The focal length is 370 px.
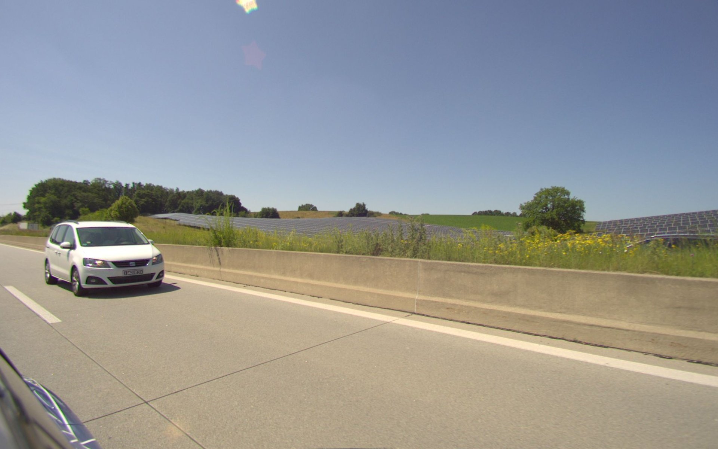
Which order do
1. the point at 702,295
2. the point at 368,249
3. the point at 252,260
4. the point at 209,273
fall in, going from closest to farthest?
the point at 702,295
the point at 368,249
the point at 252,260
the point at 209,273

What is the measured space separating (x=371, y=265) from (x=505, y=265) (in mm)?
2469

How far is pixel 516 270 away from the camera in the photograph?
5.43 m

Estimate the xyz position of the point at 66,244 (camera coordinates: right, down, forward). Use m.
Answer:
(-9.21, 0.65, 11.96)

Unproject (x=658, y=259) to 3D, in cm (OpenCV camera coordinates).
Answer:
(402, 46, 491)

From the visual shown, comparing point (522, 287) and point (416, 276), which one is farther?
point (416, 276)

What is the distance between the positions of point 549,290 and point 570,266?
0.61m

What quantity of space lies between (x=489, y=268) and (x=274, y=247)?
7.35 meters

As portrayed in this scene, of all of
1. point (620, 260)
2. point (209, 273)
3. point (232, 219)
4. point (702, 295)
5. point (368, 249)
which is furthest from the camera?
point (232, 219)

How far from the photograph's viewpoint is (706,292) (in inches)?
163

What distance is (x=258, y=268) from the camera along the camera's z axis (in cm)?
966

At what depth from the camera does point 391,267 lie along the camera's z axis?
272 inches

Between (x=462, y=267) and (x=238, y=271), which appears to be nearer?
(x=462, y=267)

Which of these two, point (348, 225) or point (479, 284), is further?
point (348, 225)

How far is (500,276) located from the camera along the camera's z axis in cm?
561

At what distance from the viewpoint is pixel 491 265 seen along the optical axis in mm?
5835

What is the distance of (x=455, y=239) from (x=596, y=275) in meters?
3.74

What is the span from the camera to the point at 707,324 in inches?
160

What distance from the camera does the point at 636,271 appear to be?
15.9 ft

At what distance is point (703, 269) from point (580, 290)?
4.37 feet

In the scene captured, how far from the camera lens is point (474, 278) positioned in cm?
582

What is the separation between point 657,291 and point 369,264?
4.36m

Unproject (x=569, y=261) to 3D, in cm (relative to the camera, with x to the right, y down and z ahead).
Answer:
(344, 59, 595)
